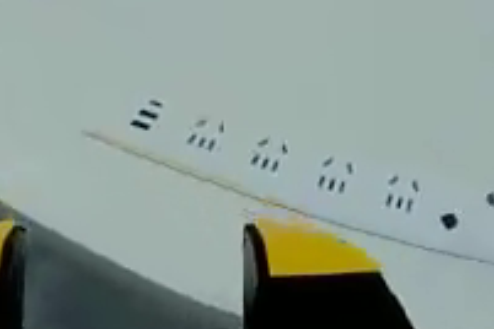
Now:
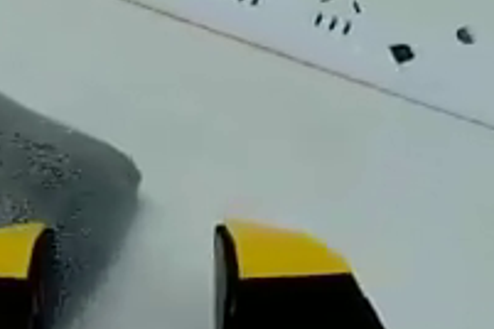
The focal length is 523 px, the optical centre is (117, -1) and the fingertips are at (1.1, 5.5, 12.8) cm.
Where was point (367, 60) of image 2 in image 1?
[422, 228]
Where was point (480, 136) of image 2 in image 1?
out of view
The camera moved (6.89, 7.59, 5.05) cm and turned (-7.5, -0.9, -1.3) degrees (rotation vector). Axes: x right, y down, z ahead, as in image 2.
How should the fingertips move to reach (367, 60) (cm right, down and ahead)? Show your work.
Match in image 1: (422, 228)
Lens distortion: too large to triangulate
Estimated depth: about 19.3 cm
Right of the camera: about 10.1 cm
Down from the camera: about 2.5 cm
From the fingertips = (right, down, depth) - fingertips = (10.1, 2.5, 19.3) - (1.1, 5.5, 12.8) = (9.0, -3.0, 6.5) cm
Between the fingers? no
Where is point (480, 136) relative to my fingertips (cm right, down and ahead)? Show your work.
Match in image 1: out of view, so can't triangulate
Estimated depth: about 15.5 cm
Right of the camera: about 13.5 cm
Down from the camera: about 5.1 cm
From the fingertips = (right, down, depth) - fingertips = (13.5, 5.1, 15.5) - (1.1, 5.5, 12.8) = (12.4, -0.4, 2.7) cm
Between the fingers? no
